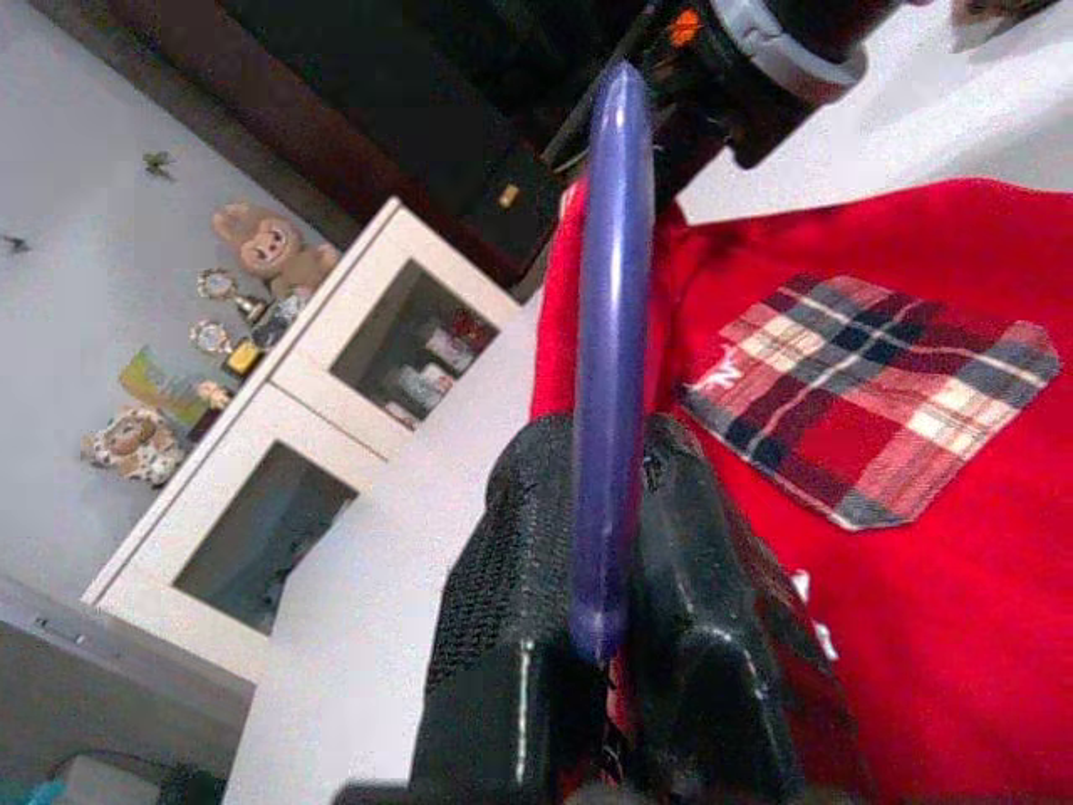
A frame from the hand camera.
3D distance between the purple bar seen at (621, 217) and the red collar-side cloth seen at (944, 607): 7 inches
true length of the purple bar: 2 inches
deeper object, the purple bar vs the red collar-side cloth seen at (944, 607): the red collar-side cloth
